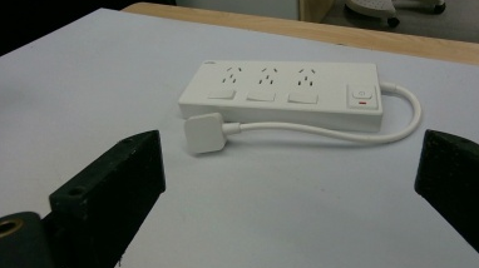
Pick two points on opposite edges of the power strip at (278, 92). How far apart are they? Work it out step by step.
Actual size ≈ 21.0 cm
Edges: (187, 88), (380, 98)
Size in the image = √((380 − 187)² + (98 − 88)²) = 193 px
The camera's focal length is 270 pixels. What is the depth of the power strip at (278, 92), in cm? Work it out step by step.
Depth = focal length × actual size / size in the image = 270 × 21.0 / 193 = 29.4 cm
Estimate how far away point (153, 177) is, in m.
0.084
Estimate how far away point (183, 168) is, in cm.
26.3
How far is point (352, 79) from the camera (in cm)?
29.2
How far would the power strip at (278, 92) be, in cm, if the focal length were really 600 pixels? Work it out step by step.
Depth = focal length × actual size / size in the image = 600 × 21.0 / 193 = 65.3 cm
